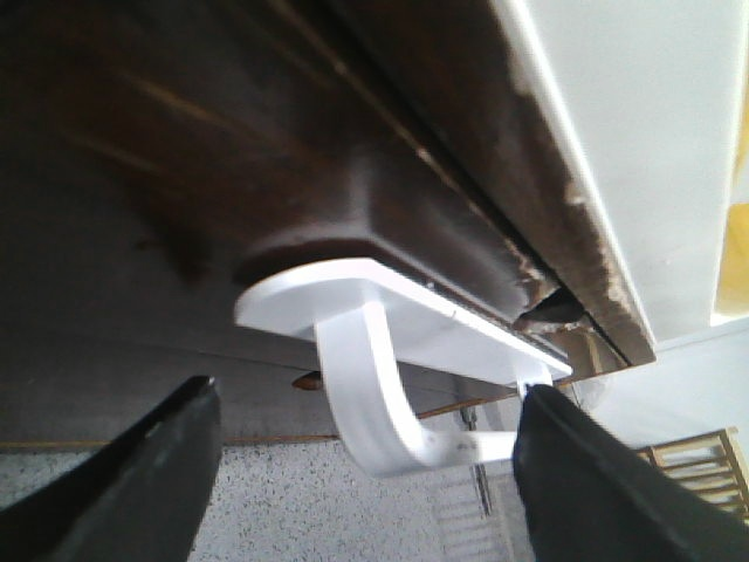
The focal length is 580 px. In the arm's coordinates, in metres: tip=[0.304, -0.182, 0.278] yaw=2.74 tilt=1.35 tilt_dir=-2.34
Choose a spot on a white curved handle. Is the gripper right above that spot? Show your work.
White curved handle: at (369, 399)
Going straight down, the gripper lands at: (373, 421)
Offset right in the image ~ -0.009 m
Offset up in the image ~ -0.002 m
Image right, in the arm's axes = (cos(yaw), sin(yaw)) = (cos(2.74), sin(2.74)) = (-0.920, 0.391)
Image up, in the arm's axes = (-sin(yaw), cos(yaw)) = (-0.391, -0.920)
Move = offset right * image right + offset up * image up = -0.009 * (-0.920, 0.391) + (-0.002) * (-0.391, -0.920) = (0.009, -0.002) m
New position = tip + move = (0.304, -0.182) + (0.009, -0.002) = (0.313, -0.184) m
Distance to move = sqrt(0.009**2 + (-0.002)**2) = 0.009 m
Lined up (within 0.02 m)? 0.009 < 0.02, so yes
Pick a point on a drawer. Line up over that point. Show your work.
Drawer: at (235, 176)
Going straight down, the gripper lands at: (373, 421)
Offset right in the image ~ -0.062 m
Offset up in the image ~ -0.002 m
Image right, in the arm's axes = (cos(yaw), sin(yaw)) = (cos(2.74), sin(2.74)) = (-0.920, 0.391)
Image up, in the arm's axes = (-sin(yaw), cos(yaw)) = (-0.391, -0.920)
Move = offset right * image right + offset up * image up = -0.062 * (-0.920, 0.391) + (-0.002) * (-0.391, -0.920) = (0.058, -0.022) m
New position = tip + move = (0.304, -0.182) + (0.058, -0.022) = (0.362, -0.204) m
Distance to move = sqrt(0.058**2 + (-0.022)**2) = 0.062 m
Already lined up (within 0.02 m)? 0.062 >= 0.02, so no
